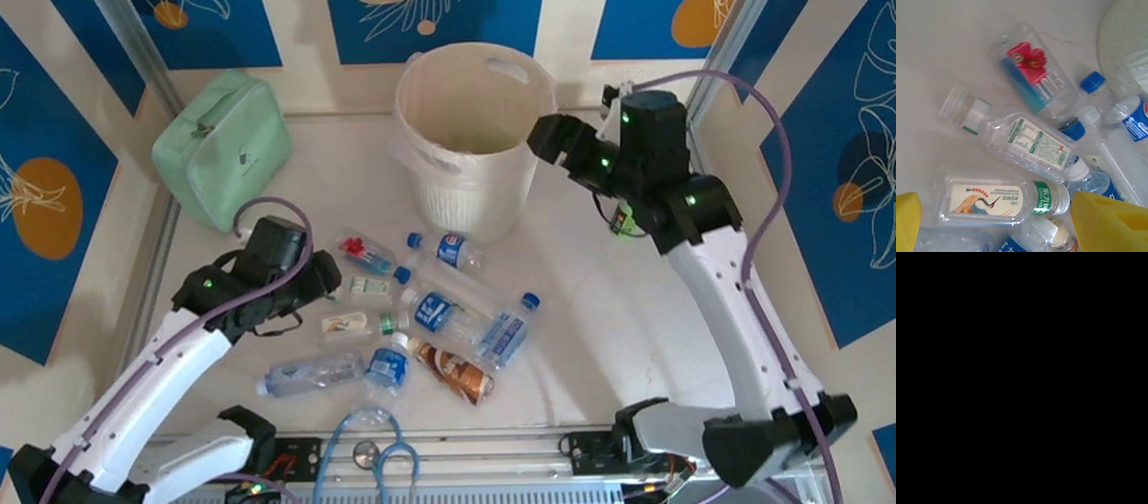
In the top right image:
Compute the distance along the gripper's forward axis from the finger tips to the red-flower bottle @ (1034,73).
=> 17.2 cm
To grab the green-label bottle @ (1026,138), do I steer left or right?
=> right
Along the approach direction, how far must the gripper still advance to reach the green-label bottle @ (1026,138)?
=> 12.5 cm
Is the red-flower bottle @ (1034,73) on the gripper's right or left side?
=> right
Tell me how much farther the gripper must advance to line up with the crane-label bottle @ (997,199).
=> 8.6 cm
